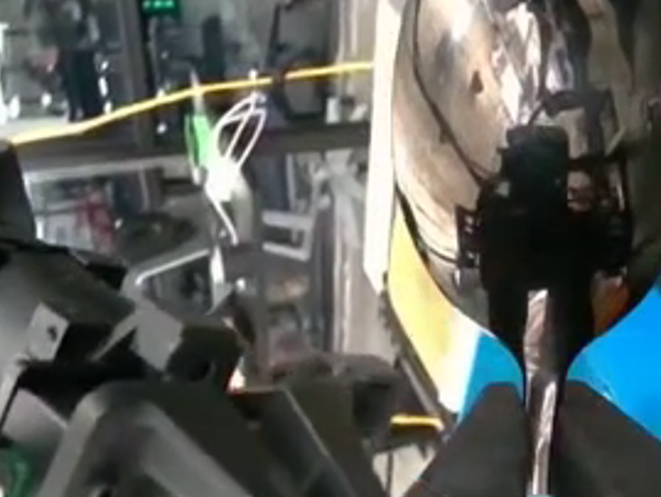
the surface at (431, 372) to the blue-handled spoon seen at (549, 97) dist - 0.446 meters
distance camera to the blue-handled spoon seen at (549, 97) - 0.096 meters
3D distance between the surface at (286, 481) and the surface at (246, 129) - 1.979 meters
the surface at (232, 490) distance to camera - 0.131 meters
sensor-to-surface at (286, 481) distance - 0.143 meters
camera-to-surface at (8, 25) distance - 3.409 meters
